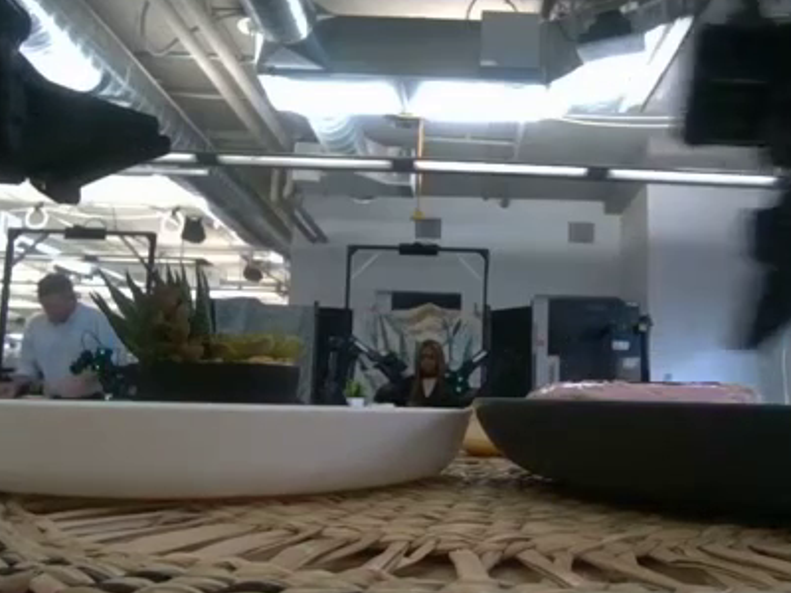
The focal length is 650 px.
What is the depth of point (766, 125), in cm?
29.8
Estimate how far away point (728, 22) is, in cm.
26.1
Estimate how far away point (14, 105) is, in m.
0.35
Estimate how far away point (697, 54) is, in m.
0.29
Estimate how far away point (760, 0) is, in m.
0.26
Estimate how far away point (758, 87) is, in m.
0.28
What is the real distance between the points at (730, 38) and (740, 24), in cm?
0.7
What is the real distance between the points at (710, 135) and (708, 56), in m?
0.04
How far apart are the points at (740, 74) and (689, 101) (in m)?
0.03
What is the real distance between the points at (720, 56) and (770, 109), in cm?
3.4
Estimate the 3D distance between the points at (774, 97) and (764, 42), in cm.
2.7
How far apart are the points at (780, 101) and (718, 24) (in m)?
0.04
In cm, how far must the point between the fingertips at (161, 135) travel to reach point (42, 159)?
6.7
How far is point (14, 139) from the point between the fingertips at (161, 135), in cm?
8.0
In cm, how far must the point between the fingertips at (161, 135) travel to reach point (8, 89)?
8.1
